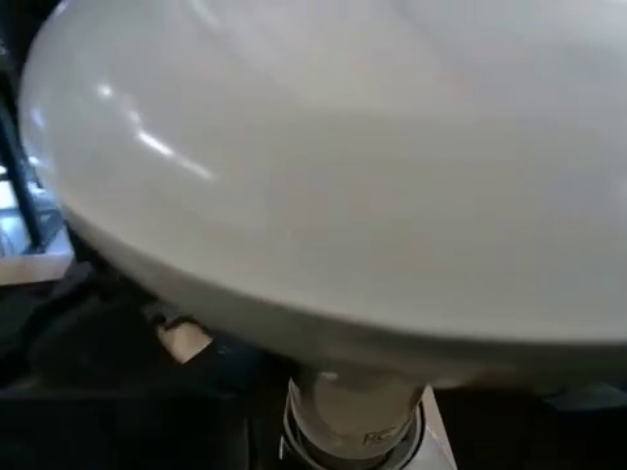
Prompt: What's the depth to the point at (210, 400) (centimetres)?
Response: Approximately 4.8 centimetres.

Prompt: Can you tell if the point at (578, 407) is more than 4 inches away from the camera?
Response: no

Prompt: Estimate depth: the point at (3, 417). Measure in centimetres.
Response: Close to 3.6 centimetres.

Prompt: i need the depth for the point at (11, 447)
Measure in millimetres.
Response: 37 millimetres.

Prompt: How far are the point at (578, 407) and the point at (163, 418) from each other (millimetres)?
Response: Roughly 47 millimetres.

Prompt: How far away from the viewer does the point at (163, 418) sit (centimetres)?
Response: Approximately 3.6 centimetres.

